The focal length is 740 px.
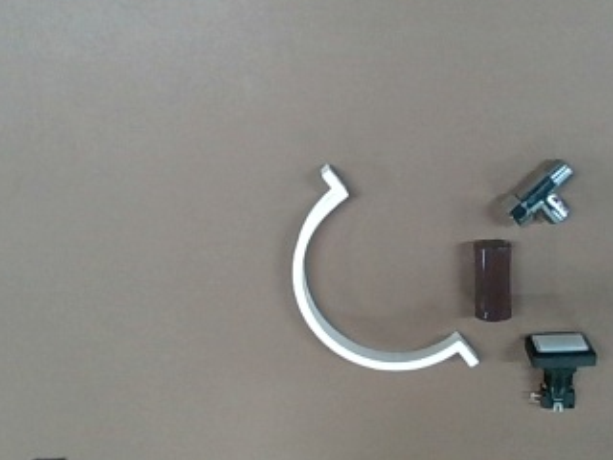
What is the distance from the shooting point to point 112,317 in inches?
25.04

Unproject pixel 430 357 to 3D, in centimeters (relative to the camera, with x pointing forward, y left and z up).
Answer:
(59.8, -10.0, -10.3)

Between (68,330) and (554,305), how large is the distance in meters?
0.410

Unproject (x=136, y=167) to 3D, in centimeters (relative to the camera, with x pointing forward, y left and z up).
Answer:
(60.8, 13.7, 5.0)

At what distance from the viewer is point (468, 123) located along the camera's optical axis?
1.899 ft

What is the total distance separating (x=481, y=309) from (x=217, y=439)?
25.6cm

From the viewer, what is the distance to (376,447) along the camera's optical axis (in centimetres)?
64.1

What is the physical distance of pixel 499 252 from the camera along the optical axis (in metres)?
0.574

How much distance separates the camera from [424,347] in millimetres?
619

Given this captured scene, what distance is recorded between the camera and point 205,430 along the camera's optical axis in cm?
65.0

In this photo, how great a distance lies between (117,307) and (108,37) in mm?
222

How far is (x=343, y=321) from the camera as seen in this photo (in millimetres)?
620

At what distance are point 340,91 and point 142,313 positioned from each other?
248mm

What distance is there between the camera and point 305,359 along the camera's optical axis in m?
0.630

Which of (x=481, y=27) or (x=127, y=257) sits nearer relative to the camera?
(x=481, y=27)

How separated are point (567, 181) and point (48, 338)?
17.82 inches

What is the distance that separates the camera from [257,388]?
638 millimetres

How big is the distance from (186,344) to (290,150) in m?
0.187

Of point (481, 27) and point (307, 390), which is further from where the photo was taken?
point (307, 390)

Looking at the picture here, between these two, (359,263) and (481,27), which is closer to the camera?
(481,27)

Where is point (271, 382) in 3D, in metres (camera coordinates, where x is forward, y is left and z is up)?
(0.636, 0.030, -0.130)
